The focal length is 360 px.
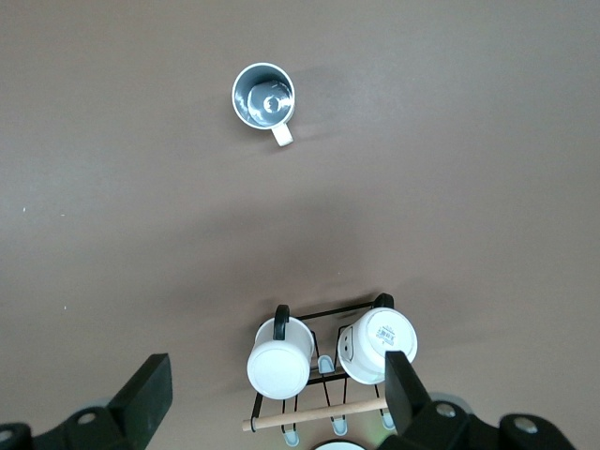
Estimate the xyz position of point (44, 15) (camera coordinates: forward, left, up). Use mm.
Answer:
(547, 391, 320)

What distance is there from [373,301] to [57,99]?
24.13 inches

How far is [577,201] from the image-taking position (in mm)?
577

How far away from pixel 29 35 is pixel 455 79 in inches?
25.76

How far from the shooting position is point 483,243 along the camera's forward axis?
59.8 cm

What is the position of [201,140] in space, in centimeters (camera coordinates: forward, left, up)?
(57.9, 16.2, 13.8)

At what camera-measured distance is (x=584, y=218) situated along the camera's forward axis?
583mm

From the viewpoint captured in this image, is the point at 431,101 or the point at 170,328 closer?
the point at 431,101

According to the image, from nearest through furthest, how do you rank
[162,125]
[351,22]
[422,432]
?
[422,432] < [351,22] < [162,125]

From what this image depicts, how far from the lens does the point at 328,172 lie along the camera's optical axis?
22.96 inches

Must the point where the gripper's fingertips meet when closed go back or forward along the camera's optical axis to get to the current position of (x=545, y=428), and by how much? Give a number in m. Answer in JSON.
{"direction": "back", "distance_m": 0.071}

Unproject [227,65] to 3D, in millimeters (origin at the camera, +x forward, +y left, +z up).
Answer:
(555, 115, 248)

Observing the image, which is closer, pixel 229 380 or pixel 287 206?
pixel 287 206

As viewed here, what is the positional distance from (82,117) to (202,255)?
0.960 feet

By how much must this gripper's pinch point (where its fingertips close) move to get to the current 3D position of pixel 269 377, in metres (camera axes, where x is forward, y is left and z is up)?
(0.332, 0.034, -0.147)

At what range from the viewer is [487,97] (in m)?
0.55

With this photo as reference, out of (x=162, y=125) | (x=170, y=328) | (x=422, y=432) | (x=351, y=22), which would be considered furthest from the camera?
(x=170, y=328)

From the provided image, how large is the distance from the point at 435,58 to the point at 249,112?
291mm

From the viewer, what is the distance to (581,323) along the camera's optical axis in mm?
621

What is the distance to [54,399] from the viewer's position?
2.272 feet

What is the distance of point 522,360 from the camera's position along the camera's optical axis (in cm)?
64.0

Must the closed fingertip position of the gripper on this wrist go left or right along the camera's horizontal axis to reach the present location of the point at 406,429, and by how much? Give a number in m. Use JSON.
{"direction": "right", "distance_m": 0.039}

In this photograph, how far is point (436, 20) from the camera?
1.737 feet

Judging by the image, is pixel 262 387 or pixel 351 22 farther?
pixel 351 22

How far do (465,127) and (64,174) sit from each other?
65.4cm

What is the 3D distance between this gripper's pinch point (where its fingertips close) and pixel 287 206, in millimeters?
443

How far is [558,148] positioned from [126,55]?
687mm
